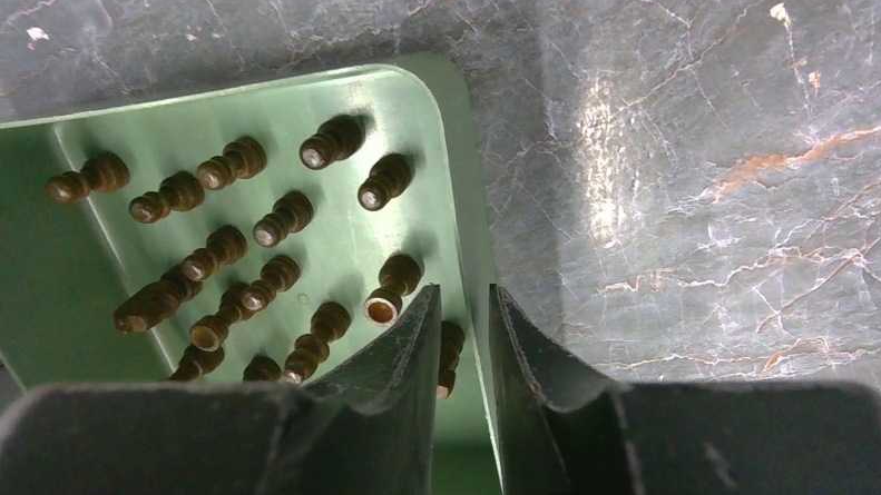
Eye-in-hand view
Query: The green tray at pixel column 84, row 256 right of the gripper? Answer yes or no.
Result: no
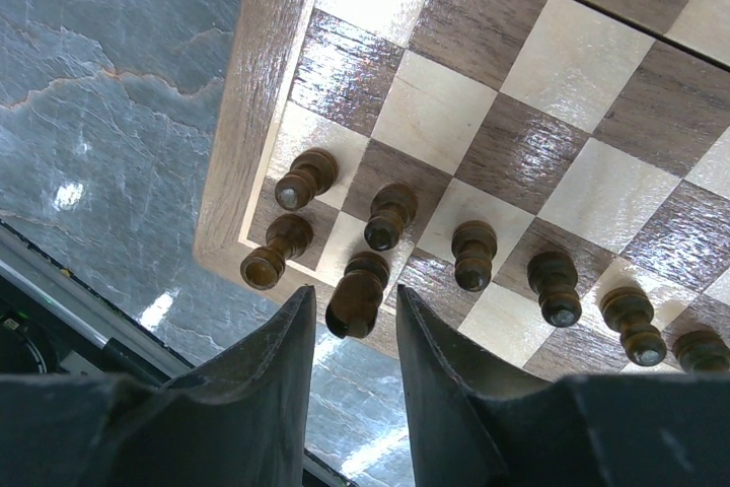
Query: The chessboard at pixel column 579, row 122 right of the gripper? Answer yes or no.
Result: yes
